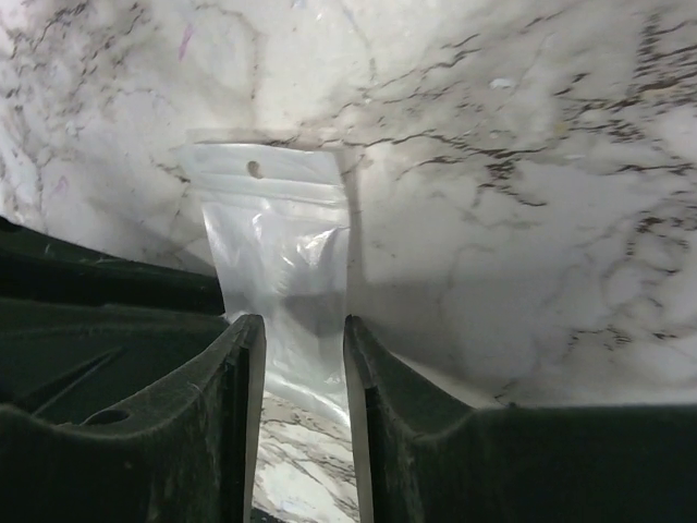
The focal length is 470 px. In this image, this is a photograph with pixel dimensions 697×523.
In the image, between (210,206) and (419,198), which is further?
(210,206)

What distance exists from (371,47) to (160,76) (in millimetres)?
75

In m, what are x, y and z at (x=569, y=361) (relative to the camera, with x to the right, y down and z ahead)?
(0.054, 0.024, 0.118)

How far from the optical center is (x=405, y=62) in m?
0.105

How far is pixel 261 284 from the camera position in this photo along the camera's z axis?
0.528 feet

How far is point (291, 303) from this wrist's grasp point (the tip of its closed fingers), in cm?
1.2

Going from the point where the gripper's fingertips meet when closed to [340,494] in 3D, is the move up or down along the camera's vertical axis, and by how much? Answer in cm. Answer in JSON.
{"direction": "down", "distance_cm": 8.2}

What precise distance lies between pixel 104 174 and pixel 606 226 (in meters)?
0.179

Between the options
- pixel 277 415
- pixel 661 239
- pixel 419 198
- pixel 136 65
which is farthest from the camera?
pixel 277 415

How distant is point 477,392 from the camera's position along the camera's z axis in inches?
5.43

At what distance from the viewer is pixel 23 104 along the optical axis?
196 millimetres

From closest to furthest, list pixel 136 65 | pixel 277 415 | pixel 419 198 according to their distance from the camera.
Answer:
pixel 419 198
pixel 136 65
pixel 277 415

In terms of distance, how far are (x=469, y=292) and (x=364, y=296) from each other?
3.3cm

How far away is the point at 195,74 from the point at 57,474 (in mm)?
126

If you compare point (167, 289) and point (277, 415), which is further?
point (277, 415)

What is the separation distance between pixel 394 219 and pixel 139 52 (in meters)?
0.097

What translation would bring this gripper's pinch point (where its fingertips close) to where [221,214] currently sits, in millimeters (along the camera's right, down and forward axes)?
(-29, -36, 9)

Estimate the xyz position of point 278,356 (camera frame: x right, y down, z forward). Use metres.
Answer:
(-0.027, 0.036, 0.176)

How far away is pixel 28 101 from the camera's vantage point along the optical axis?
0.192 m

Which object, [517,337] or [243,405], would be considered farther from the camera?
[517,337]

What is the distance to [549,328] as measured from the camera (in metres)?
0.117

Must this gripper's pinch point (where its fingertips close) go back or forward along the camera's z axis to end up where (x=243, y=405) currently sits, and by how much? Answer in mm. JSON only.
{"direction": "back", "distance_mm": 47}

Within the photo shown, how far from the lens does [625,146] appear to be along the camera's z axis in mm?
92

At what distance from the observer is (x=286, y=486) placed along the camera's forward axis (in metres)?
0.229

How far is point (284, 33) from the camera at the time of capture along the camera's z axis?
0.383 ft

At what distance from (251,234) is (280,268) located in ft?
0.049

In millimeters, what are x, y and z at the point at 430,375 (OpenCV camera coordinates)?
(25, 34, 144)
